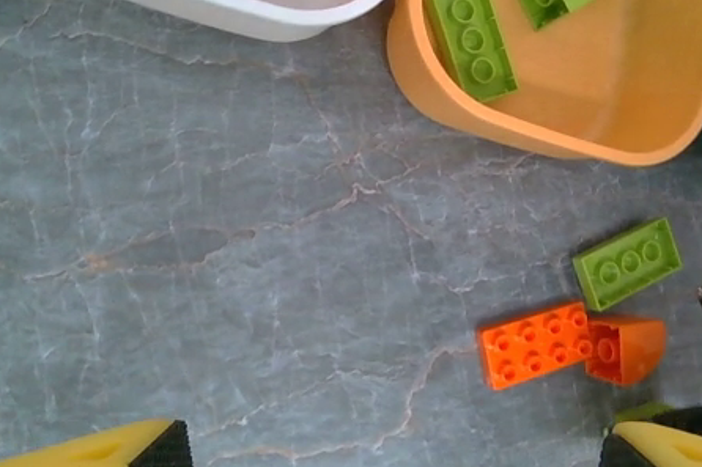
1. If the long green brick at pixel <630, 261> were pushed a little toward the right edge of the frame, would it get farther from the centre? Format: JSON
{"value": "yes"}
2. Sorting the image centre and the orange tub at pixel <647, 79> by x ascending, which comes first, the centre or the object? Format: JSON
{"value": "the centre"}
